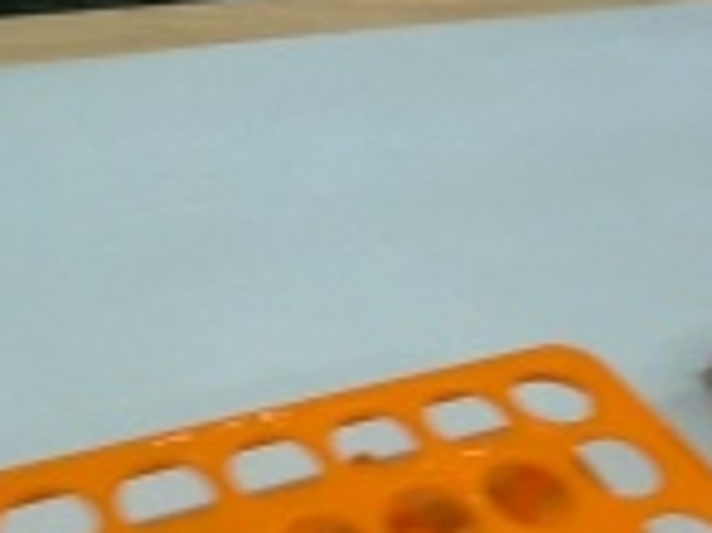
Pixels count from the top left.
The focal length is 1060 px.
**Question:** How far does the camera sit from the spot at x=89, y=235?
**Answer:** Approximately 34.8 cm

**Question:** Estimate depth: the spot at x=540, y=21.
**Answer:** Approximately 56.5 cm

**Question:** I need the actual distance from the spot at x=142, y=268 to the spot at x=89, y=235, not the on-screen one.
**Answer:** Approximately 2.6 cm

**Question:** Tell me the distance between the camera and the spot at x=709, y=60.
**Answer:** Approximately 54.6 cm

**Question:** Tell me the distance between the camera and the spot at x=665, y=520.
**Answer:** Approximately 23.6 cm

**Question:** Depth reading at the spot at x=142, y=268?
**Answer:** Approximately 33.7 cm

